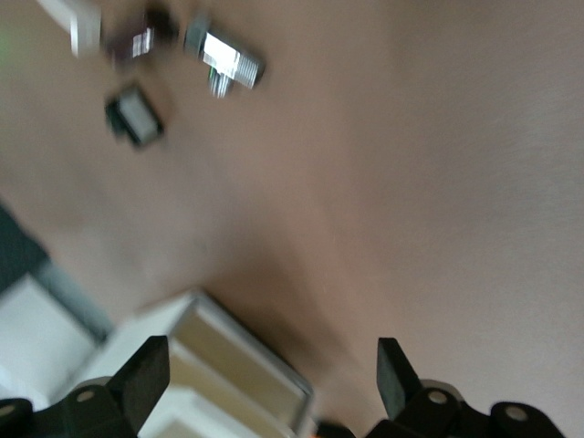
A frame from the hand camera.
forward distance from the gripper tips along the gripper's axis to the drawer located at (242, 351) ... 388 millimetres
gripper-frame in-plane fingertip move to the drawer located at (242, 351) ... 75 millimetres left; 179 millimetres down
